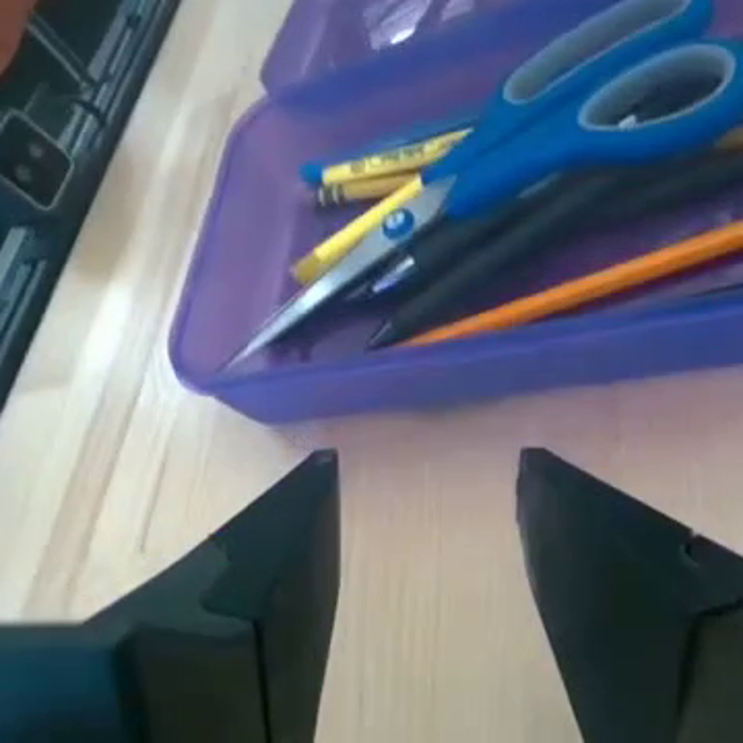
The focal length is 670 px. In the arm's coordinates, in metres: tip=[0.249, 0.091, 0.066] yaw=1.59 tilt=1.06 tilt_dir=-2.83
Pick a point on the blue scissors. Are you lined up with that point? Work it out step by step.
Blue scissors: at (556, 126)
Where the gripper would land if it went straight down: (560, 602)
Error right in the image ≈ 0.028 m
Error up in the image ≈ 0.124 m
Image right, in the arm's axes = (cos(yaw), sin(yaw)) = (cos(1.59), sin(1.59)) = (-0.019, 1.000)
Image up, in the arm's axes = (-sin(yaw), cos(yaw)) = (-1.000, -0.019)
Move = error right × image right + error up × image up = 0.028 × (-0.019, 1.000) + 0.124 × (-1.000, -0.019) = (-0.125, 0.026) m
Goal = tip + move = (0.249, 0.091) + (-0.125, 0.026) = (0.124, 0.117) m
Length of the move = √((-0.125)² + 0.026²) = 0.128 m
Lined up (within 0.02 m)? 0.128 ≥ 0.02, so no
